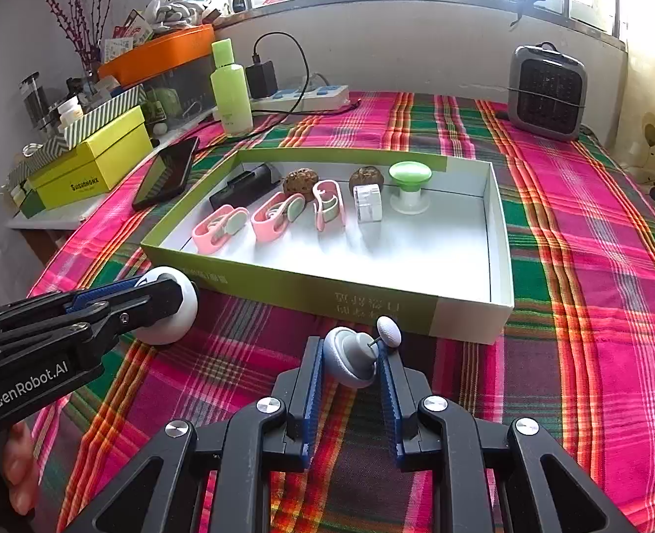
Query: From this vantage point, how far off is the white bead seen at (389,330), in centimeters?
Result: I'd estimate 10.6 centimeters.
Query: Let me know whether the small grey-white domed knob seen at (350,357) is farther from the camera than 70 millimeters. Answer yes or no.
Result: Yes
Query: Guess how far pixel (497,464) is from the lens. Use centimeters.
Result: Around 5.9 centimeters.
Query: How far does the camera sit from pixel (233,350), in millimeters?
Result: Pixel (233,350) sits about 169 millimeters away.
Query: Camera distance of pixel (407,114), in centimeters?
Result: 40.0 centimeters, roughly.
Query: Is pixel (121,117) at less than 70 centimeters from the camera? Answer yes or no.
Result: Yes
